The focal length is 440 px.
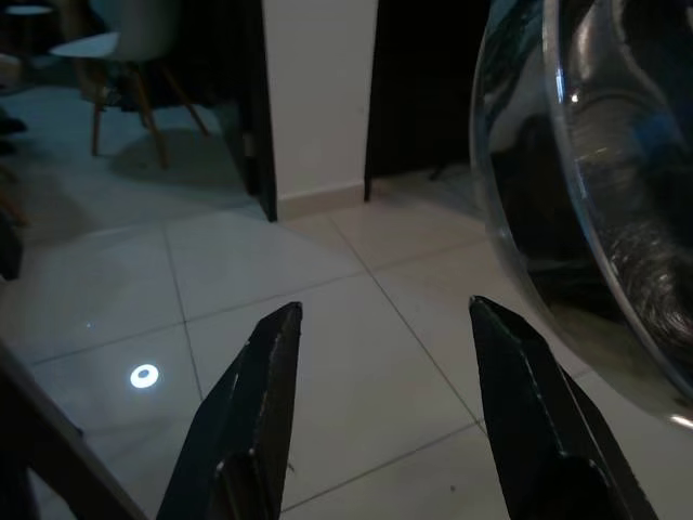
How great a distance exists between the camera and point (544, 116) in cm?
10.0

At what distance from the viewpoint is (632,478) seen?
0.06 m

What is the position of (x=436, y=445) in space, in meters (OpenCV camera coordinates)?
(0.167, 0.361, 0.847)

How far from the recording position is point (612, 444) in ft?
0.22

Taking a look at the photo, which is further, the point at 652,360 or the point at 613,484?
the point at 652,360

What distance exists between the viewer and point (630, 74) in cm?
16.3

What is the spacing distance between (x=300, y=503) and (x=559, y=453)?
0.87m

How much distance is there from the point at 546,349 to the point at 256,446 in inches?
2.15

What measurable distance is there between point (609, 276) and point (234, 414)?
7.9 cm

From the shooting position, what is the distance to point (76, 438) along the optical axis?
473mm

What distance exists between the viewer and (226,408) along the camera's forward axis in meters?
0.07

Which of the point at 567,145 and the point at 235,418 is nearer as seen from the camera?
the point at 235,418

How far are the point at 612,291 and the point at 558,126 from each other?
38mm

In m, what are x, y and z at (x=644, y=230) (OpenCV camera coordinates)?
(0.111, -0.011, 0.165)

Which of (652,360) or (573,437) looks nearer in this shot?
(573,437)

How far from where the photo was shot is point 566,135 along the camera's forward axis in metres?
0.10

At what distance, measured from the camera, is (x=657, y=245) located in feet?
0.55

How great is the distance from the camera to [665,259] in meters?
0.17

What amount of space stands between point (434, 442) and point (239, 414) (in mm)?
867

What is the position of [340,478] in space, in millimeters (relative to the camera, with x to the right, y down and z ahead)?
(-18, 419, 838)
